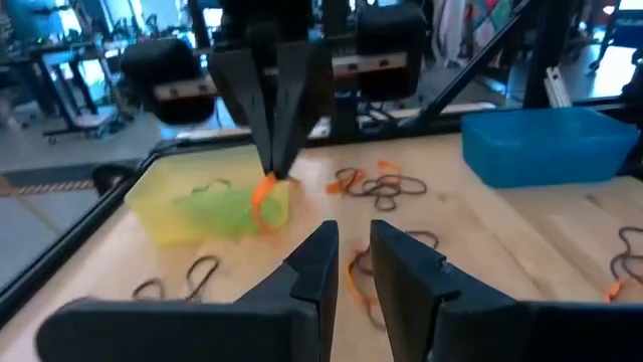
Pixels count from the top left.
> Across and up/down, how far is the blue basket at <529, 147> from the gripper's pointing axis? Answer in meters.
right: 0.241 meters and down: 0.037 meters
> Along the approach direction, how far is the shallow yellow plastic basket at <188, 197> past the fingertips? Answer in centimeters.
around 23.8 centimeters
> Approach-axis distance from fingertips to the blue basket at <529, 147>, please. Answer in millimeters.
around 293 millimeters
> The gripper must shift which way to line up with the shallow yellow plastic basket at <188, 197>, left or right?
left
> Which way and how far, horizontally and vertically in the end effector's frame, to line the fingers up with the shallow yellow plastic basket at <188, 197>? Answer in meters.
left: 0.162 meters and down: 0.082 meters
